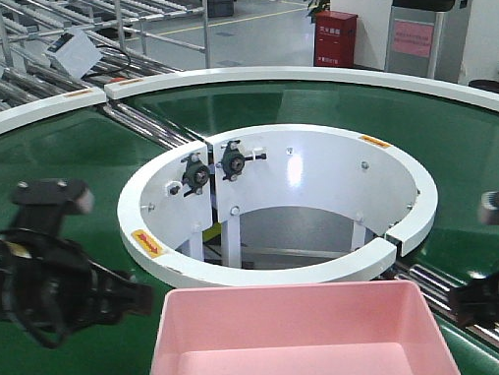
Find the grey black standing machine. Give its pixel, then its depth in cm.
(418, 47), 328.1 cm
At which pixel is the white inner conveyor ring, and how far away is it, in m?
(170, 203), 1.092 m
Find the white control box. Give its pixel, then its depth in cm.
(74, 51), 187.3 cm
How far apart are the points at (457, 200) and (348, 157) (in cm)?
29.5
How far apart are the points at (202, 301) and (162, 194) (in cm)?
47.6
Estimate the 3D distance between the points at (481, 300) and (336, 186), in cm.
83.6
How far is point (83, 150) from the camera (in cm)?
123.6
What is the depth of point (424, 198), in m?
0.937
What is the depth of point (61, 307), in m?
0.388
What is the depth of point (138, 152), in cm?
119.7
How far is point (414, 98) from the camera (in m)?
1.598
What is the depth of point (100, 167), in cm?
113.8
